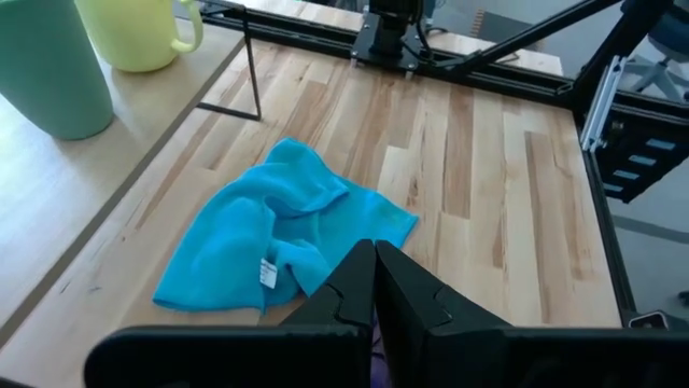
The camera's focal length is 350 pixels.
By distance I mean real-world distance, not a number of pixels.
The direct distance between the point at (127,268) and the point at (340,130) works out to 13.5 inches.
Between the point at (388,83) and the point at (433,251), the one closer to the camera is the point at (433,251).
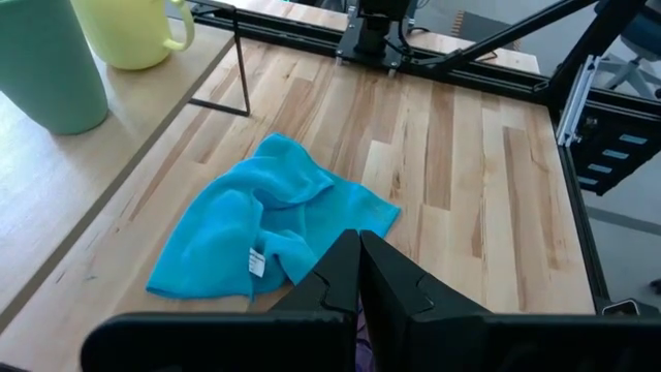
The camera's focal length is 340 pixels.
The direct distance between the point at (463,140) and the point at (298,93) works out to 11.7 inches.
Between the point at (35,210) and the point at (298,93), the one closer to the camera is the point at (35,210).
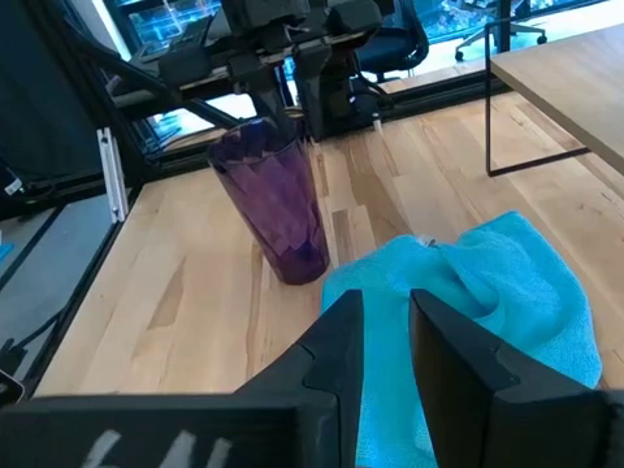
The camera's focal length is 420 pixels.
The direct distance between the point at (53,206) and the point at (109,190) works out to 6.6 inches.
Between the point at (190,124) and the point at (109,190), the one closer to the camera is the point at (109,190).
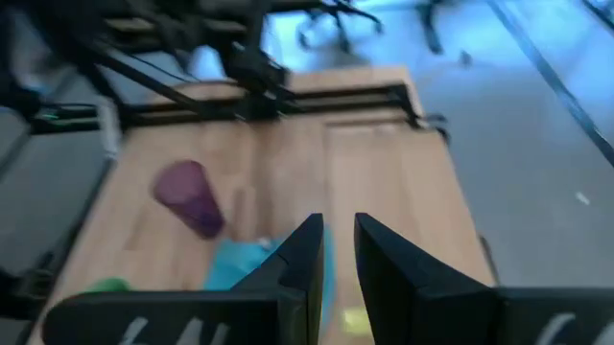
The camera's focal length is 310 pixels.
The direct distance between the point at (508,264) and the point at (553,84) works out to 55.9 inches.
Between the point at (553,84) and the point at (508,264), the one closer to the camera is the point at (508,264).
